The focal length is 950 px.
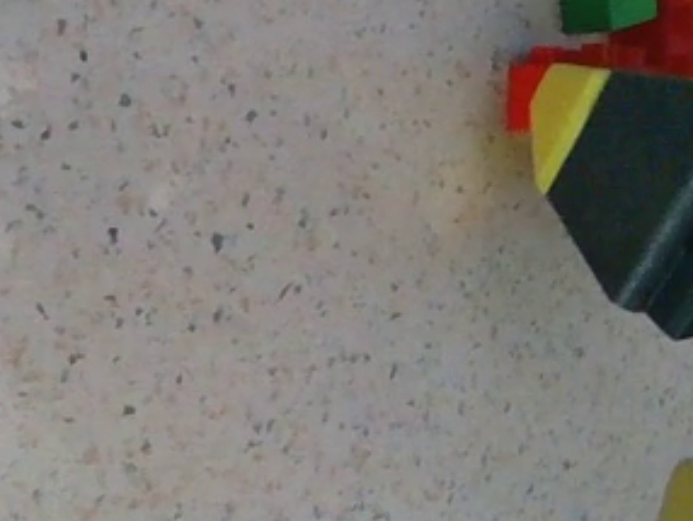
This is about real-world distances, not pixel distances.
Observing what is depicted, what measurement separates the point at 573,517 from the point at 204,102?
212 mm

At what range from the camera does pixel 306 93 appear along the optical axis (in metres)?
0.22

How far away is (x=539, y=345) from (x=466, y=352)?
0.134 ft

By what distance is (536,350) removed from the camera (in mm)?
311

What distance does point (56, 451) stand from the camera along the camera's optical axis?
0.18 m

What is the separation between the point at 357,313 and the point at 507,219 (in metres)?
0.07

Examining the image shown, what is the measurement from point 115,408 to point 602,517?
223 mm

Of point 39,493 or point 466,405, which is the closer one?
point 39,493

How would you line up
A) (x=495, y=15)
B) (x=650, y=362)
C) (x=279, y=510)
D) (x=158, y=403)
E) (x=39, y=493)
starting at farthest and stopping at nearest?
(x=650, y=362) > (x=495, y=15) > (x=279, y=510) > (x=158, y=403) > (x=39, y=493)

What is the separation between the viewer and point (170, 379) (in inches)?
7.73

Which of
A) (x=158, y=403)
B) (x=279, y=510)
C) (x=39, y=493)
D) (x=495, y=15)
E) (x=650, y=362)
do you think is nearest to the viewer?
(x=39, y=493)

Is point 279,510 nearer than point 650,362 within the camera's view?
Yes

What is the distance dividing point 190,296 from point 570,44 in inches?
6.69

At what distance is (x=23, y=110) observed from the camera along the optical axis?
162mm

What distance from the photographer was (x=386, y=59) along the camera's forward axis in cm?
24.0

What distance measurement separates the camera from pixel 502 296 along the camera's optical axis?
0.29 meters

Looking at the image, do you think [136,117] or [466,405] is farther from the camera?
[466,405]

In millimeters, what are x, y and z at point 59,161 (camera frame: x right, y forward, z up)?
(-53, 169, 18)

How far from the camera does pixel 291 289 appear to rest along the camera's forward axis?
0.729 ft

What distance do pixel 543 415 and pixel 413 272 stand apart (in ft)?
0.28

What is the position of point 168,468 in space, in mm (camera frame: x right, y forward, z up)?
(-37, 199, -43)

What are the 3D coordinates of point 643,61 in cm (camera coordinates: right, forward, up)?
(9.5, 32.0, 6.5)

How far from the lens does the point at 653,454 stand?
384mm
